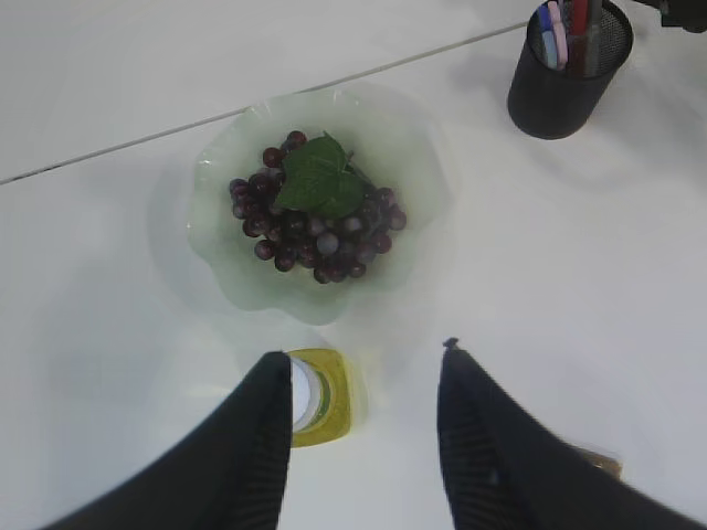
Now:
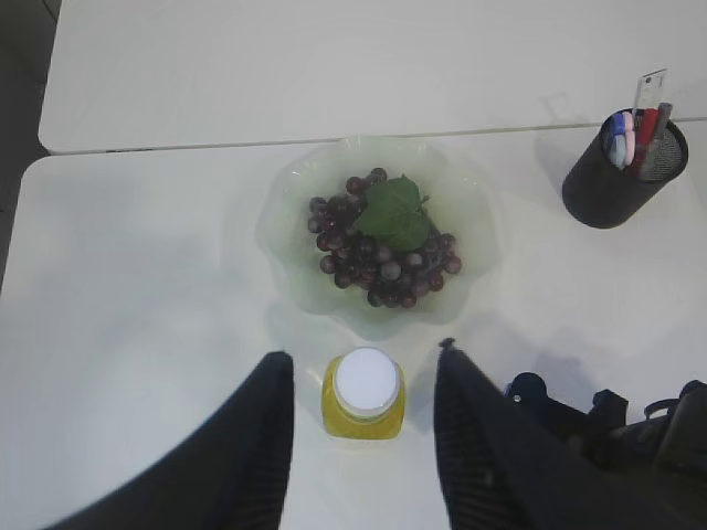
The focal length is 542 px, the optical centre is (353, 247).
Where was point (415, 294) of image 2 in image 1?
[362, 261]
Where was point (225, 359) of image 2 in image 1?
[179, 374]
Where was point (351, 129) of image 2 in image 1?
[266, 92]
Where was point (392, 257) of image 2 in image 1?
[326, 228]
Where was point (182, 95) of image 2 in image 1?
[77, 98]
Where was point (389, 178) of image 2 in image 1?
[308, 139]
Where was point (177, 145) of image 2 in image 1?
[83, 154]
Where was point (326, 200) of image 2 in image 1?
[246, 180]
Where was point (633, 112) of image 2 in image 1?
[559, 1]
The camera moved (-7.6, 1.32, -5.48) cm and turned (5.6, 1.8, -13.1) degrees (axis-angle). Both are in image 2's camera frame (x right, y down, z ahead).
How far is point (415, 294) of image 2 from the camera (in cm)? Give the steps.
In image 1: (362, 261)
Lens distortion: small
With the camera's turn undone = (362, 261) rotated by (-5.6, -1.8, 13.1) degrees = (336, 314)
Parallax in x = 336 − 415 = -79 px
Pixels from centre = 336 − 353 = -17 px
Depth = (focal length × move right − pixels from centre × move ahead) / parallax = (542 × (-7.6) − (-17) × (-5.48)) / (-79) = (-4119.2 − 93.16) / (-79) = -4212.36 / (-79) = 53.3 cm
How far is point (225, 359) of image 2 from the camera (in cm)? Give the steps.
In image 1: (179, 374)
Lens distortion: small
With the camera's turn undone = (179, 374) rotated by (-5.6, -1.8, 13.1) degrees = (124, 386)
Parallax in x = 124 − 225 = -101 px
Pixels from centre = 124 − 353 = -229 px
Depth = (focal length × move right − pixels from centre × move ahead) / parallax = (542 × (-7.6) − (-229) × (-5.48)) / (-101) = (-4119.2 − 1254.92) / (-101) = -5374.12 / (-101) = 53.2 cm
